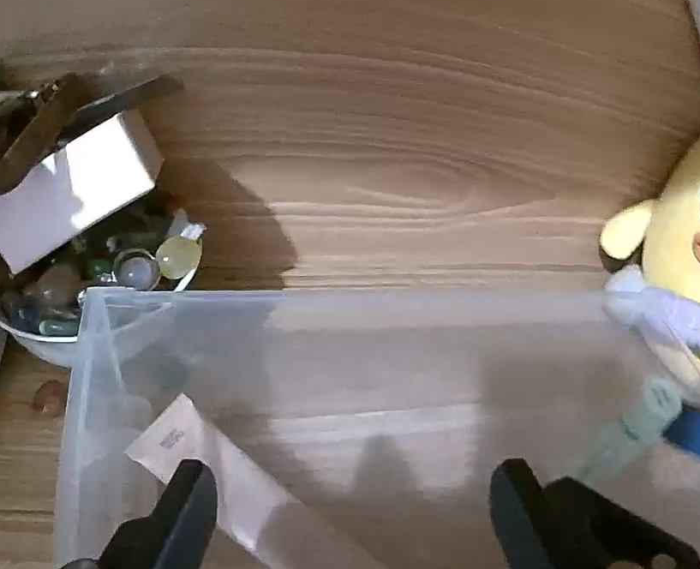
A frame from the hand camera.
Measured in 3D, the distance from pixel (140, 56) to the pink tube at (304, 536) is 0.222m.
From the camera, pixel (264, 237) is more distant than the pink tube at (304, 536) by 0.134m.
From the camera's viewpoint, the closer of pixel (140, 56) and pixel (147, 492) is pixel (147, 492).
